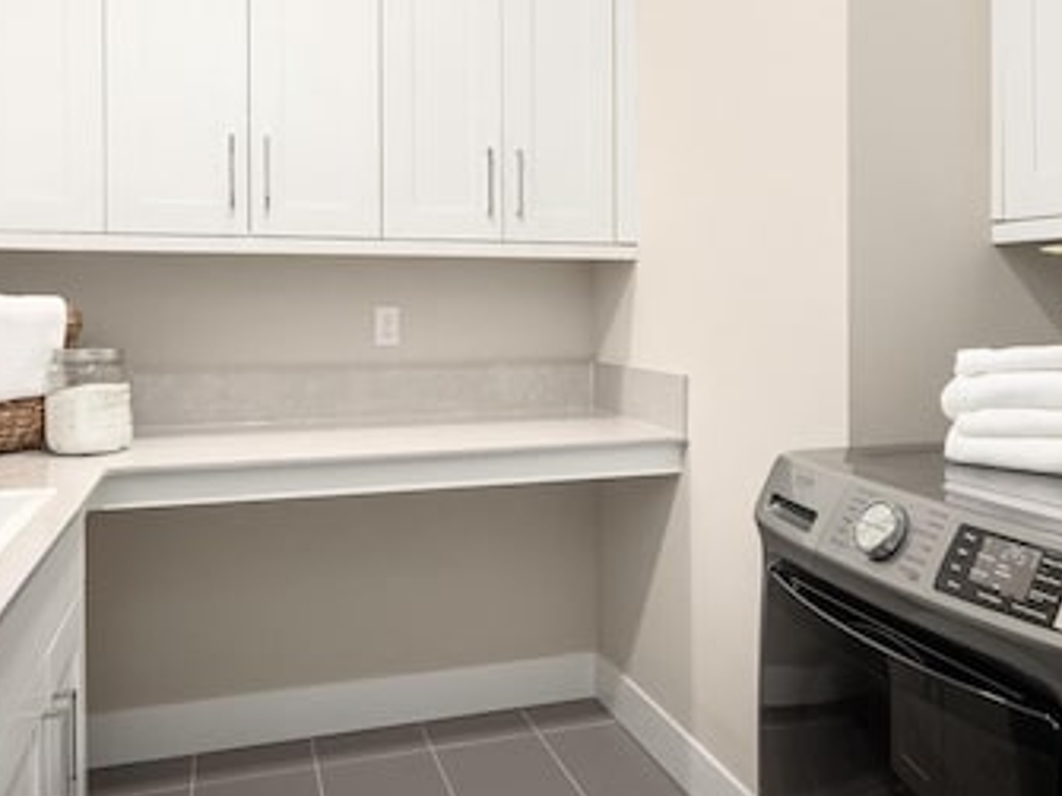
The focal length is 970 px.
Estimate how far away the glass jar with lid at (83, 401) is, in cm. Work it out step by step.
Edges: (88, 347), (88, 455)
Actual size: about 24.8 cm
Apparent size = 455 - 347 = 108 px
Depth = focal length * actual size / apparent size = 970 * 24.8 / 108 = 222.7 cm
